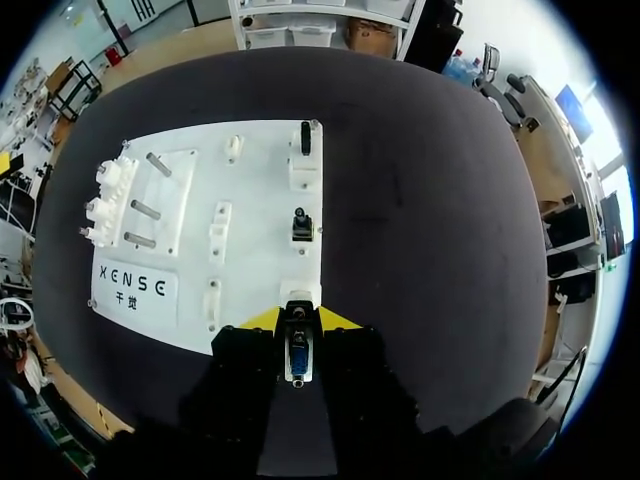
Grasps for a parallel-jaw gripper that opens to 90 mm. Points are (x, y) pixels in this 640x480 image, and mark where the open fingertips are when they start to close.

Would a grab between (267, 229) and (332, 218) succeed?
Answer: Yes

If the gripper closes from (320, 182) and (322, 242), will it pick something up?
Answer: No

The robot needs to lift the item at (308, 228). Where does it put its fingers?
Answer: [[280, 229], [324, 229]]

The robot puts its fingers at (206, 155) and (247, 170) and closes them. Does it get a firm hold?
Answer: No

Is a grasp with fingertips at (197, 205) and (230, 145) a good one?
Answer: No

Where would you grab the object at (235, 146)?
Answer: [[221, 145], [249, 154]]

